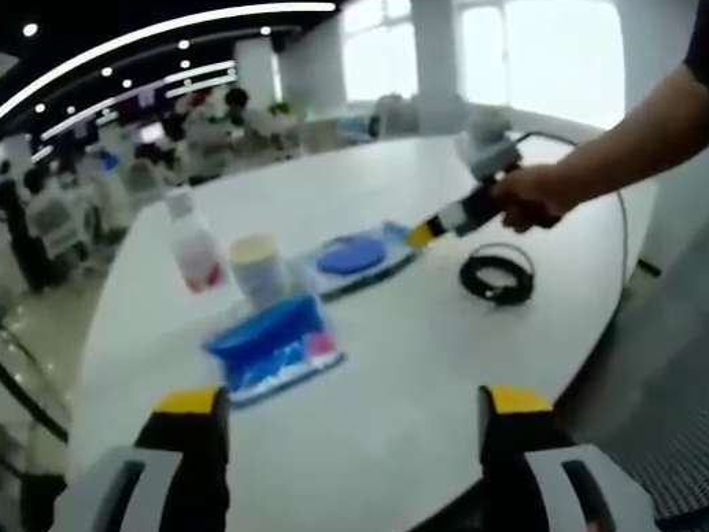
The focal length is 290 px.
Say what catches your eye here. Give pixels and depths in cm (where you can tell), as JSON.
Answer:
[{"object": "blue wipes pack", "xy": [274, 348], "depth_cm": 28.0}, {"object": "white tabletop", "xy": [449, 358], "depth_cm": 27.3}, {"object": "coiled black cable", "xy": [498, 277]}, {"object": "paper cup", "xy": [259, 268], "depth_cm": 32.1}, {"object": "small bottle", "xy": [194, 243], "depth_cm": 27.6}]

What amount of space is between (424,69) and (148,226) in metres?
3.150

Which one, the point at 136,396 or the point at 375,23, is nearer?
the point at 136,396

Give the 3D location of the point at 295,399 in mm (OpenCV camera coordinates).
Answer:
(-55, 124, 247)

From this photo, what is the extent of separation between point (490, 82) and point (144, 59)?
5.344 m

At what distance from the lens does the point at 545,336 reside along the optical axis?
0.904 feet

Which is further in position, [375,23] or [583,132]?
[375,23]

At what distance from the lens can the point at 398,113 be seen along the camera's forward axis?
2265 millimetres

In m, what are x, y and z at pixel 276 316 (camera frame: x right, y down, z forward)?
(-0.079, 0.051, 0.286)

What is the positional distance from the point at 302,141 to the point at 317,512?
2953 millimetres

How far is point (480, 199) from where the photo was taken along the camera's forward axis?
0.969 feet

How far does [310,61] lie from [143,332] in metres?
5.646

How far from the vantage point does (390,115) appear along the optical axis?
88.77 inches

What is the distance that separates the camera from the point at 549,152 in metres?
1.137

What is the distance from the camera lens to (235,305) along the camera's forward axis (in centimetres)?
37.2

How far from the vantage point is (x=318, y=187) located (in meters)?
0.771

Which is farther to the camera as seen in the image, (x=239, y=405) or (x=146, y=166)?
(x=146, y=166)

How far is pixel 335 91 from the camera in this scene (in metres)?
4.232
